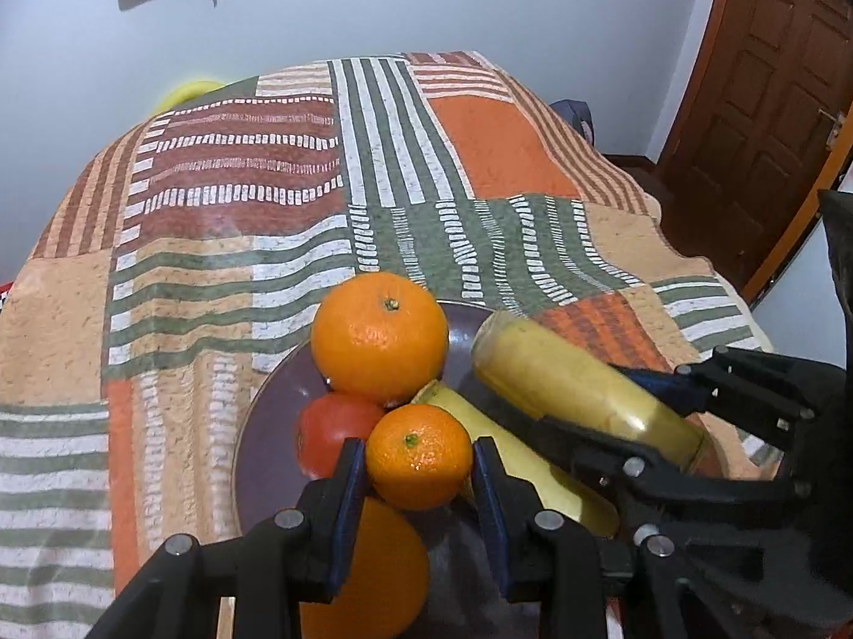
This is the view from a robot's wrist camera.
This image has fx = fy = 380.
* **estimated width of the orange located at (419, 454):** 3 centimetres.
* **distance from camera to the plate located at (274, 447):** 17 centimetres.
